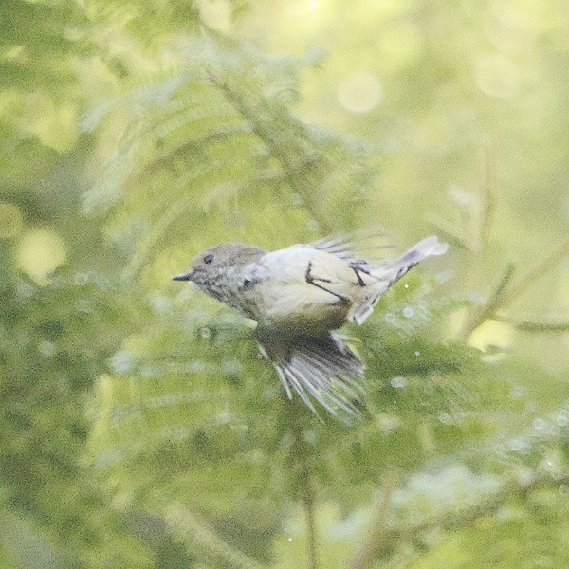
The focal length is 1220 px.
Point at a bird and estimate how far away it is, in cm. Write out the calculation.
Position in the image: (305, 308)
Edges: (192, 261), (362, 323)
Span in the image = sqrt((362 - 192)**2 + (323 - 261)**2) = 181 px
True span ~ 6.3 cm
Distance = focal length * true span / span in the image = 1220 * 6.3 / 181 = 42.5 cm
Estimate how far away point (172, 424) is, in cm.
46.5
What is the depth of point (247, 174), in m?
0.522
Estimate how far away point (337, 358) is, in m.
0.431
